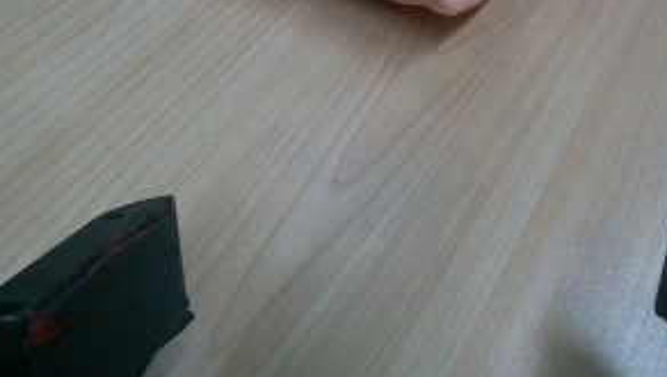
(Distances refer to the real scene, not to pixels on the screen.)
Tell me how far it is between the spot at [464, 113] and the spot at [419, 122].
0.5 inches

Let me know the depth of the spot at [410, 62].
6.1 inches

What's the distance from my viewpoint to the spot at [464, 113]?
5.6 inches

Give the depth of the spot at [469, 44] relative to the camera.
6.2 inches

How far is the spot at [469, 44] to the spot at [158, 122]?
3.9 inches

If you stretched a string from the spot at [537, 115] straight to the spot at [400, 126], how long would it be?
1.6 inches

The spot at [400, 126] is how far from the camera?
5.5 inches

